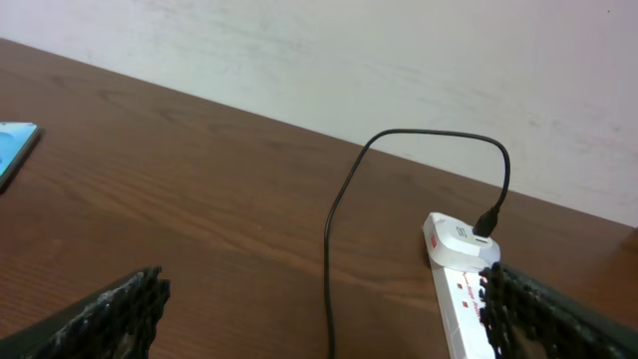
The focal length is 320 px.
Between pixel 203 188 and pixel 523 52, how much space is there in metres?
0.528

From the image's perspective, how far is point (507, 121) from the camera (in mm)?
564

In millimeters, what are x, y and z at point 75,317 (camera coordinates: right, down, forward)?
(-52, 30, 69)

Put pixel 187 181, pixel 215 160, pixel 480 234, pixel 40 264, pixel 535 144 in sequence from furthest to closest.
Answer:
pixel 535 144 → pixel 215 160 → pixel 187 181 → pixel 480 234 → pixel 40 264

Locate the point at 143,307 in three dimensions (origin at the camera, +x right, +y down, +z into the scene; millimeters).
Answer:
(-48, 36, 89)

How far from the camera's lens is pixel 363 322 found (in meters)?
0.291

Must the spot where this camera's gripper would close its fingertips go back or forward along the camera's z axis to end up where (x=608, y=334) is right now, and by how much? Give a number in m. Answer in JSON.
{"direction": "back", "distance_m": 0.039}

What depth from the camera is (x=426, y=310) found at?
0.319 metres

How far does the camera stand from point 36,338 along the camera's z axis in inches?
2.38

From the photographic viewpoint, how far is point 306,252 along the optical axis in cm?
35.0

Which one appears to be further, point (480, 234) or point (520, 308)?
point (480, 234)

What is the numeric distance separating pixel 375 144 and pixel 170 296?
455mm

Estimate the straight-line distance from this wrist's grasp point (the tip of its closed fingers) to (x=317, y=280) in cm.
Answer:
23.6

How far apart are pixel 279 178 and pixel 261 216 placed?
0.093 m

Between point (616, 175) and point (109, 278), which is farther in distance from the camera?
point (616, 175)

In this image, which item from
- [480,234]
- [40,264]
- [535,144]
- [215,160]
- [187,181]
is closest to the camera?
[40,264]

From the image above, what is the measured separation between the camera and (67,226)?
307 millimetres

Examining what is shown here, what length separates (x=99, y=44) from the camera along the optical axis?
0.621 metres

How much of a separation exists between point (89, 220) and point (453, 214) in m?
0.465

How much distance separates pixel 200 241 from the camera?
329 mm

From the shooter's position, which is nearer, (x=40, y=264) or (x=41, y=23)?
(x=40, y=264)

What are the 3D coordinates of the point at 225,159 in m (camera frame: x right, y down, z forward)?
(-0.133, -0.028, 0.477)

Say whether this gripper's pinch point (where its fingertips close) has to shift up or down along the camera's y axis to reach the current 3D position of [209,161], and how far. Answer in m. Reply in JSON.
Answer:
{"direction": "up", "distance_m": 0.059}

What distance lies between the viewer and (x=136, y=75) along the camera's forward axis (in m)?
0.638

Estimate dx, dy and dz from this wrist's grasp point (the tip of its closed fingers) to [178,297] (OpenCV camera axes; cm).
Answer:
(-11.6, 6.6, 17.7)

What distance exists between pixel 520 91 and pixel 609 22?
13.8 centimetres
